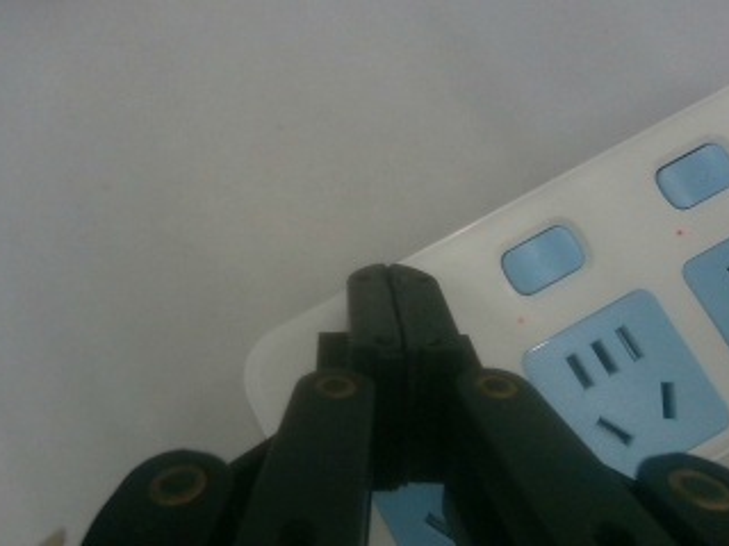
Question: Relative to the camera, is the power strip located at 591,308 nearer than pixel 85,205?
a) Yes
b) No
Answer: a

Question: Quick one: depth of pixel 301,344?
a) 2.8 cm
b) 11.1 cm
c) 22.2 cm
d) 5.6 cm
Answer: b

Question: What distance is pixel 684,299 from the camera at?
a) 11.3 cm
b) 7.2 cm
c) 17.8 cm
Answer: a

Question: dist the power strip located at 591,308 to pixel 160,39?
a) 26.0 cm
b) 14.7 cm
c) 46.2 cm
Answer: b

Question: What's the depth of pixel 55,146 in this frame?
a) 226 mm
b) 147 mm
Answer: b

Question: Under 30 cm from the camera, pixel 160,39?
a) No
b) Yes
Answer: b

